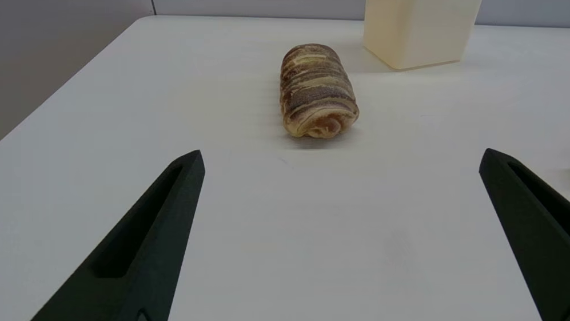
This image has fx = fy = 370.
Give the pixel coordinates of the long bread. If something is missing from the image, reply n/a.
(x=317, y=91)
